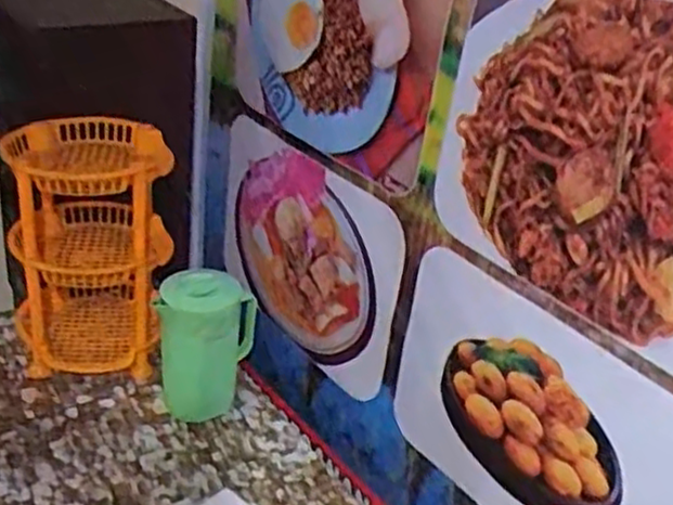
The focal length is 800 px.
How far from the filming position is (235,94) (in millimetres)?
1669

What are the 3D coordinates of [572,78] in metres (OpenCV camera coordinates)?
(0.306, -0.225, 1.042)

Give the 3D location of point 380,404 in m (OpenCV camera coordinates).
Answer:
(0.088, 0.301, 1.587)

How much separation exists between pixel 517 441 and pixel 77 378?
688 millimetres

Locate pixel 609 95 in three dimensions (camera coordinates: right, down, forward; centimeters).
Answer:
(33.8, -19.4, 99.7)

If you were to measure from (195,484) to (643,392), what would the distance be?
66.5cm

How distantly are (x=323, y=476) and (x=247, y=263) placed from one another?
86.1 centimetres

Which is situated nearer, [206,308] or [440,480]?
[206,308]

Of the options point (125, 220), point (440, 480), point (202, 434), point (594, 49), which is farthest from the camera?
point (440, 480)

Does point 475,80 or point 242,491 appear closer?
point 242,491

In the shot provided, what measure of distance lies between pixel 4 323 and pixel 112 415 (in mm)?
257

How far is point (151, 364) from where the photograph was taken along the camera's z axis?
119.8 cm

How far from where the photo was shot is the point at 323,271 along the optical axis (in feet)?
5.284

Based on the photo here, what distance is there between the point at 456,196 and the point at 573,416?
0.371 metres

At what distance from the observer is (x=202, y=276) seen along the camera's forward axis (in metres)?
1.106

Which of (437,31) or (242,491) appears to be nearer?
(242,491)

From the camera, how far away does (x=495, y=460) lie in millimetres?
1353

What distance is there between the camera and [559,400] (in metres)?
1.176

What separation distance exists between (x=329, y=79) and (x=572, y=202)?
522mm

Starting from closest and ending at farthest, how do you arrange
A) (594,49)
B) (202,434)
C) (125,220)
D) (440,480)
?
(594,49)
(202,434)
(125,220)
(440,480)

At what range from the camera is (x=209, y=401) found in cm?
114.0

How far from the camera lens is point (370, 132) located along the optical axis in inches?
55.73

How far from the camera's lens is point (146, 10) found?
1.299m
